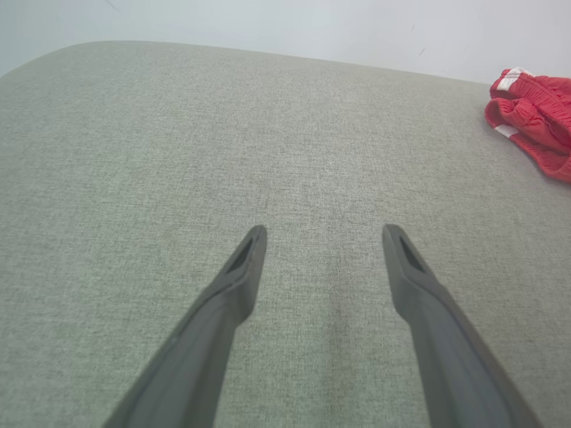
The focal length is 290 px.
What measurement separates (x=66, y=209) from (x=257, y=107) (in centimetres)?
16.1

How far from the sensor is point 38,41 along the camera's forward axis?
0.589 metres

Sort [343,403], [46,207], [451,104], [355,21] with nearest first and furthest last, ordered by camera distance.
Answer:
[343,403], [46,207], [451,104], [355,21]

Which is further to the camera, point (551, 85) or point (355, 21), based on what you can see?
point (355, 21)

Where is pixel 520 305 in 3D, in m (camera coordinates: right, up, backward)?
(0.139, -0.054, -0.150)

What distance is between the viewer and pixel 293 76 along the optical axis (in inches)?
12.82

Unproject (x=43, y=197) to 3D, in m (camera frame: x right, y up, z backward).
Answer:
(-0.147, 0.010, -0.190)

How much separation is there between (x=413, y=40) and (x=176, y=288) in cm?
62.5

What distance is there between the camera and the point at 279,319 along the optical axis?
14.6cm

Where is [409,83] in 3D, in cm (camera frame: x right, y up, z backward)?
(15.3, 16.3, -34.5)

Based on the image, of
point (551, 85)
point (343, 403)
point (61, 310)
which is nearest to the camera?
point (343, 403)

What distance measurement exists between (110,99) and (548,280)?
0.365 meters

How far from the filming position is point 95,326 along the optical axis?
0.144 metres

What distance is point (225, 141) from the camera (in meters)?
0.227

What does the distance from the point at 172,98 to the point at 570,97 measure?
13.03 inches

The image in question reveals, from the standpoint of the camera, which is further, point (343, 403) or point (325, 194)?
point (325, 194)

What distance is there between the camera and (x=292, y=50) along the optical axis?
0.577 m

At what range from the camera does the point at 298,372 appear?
13.2 cm

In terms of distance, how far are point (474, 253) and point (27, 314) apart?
0.247 metres

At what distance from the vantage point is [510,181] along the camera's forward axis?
0.696ft

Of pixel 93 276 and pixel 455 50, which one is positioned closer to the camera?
pixel 93 276

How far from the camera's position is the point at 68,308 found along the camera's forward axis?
14.9 centimetres

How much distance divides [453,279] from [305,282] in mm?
89
